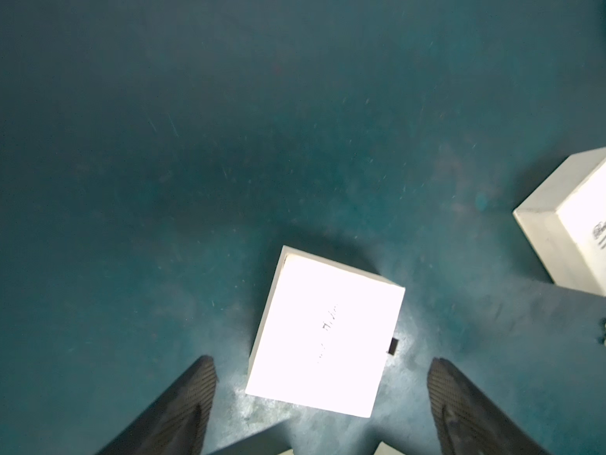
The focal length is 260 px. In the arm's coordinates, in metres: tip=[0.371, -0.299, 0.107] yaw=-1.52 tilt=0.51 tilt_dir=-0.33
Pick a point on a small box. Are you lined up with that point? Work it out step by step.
Small box: at (589, 220)
Going straight down, the gripper lands at: (306, 325)
Offset right in the image ≈ 0.206 m
Offset up in the image ≈ 0.055 m
Image right, in the arm's axes = (cos(yaw), sin(yaw)) = (cos(-1.52), sin(-1.52)) = (0.051, -0.999)
Image up, in the arm's axes = (-sin(yaw), cos(yaw)) = (0.999, 0.051)
Move = offset right × image right + offset up × image up = 0.206 × (0.051, -0.999) + 0.055 × (0.999, 0.051) = (0.065, -0.203) m
Goal = tip + move = (0.371, -0.299) + (0.065, -0.203) = (0.436, -0.502) m
Distance to move = √(0.065² + (-0.203)²) = 0.213 m
Lined up (within 0.02 m)? 0.213 ≥ 0.02, so no
